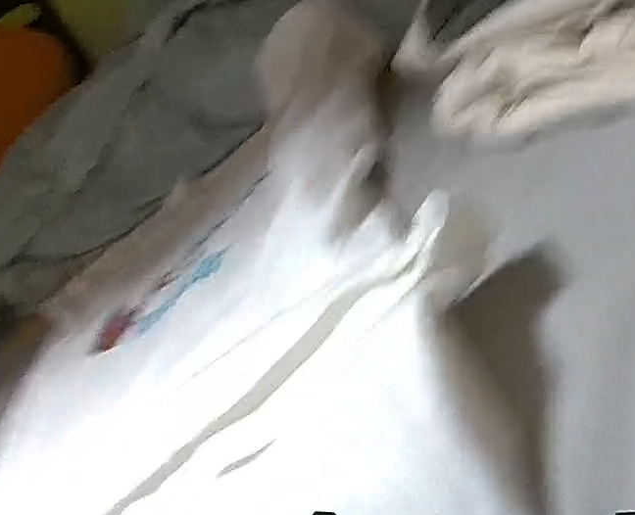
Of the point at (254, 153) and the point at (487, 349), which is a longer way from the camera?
That would be the point at (254, 153).
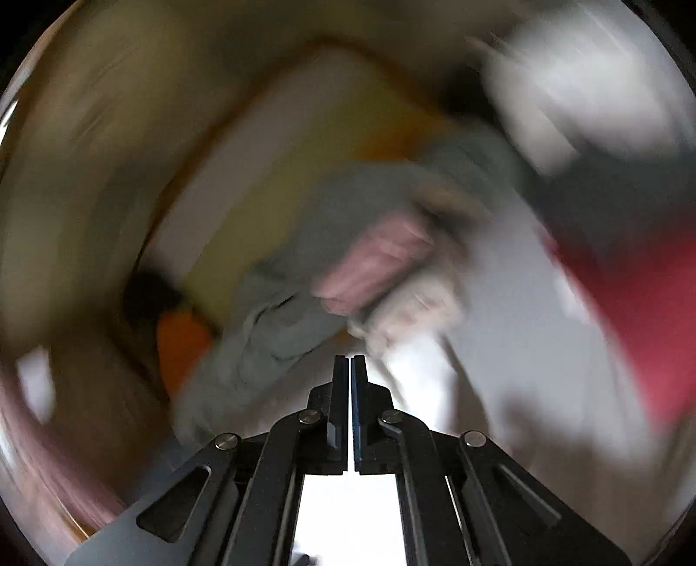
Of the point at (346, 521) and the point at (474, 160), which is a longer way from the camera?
That would be the point at (474, 160).
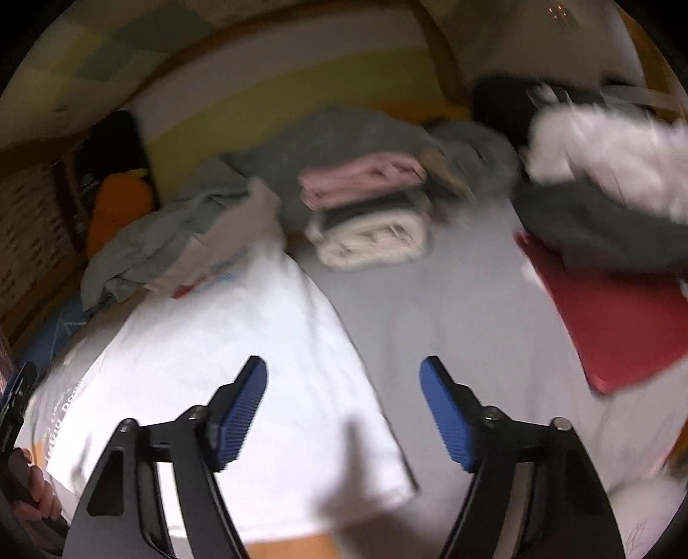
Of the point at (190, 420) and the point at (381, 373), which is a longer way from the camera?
That would be the point at (381, 373).
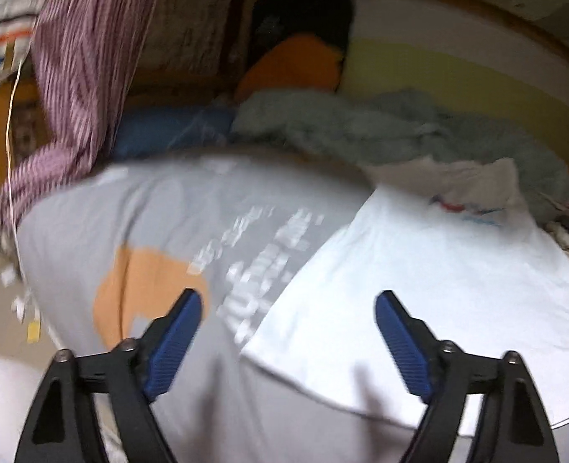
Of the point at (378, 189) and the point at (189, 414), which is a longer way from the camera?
That would be the point at (378, 189).
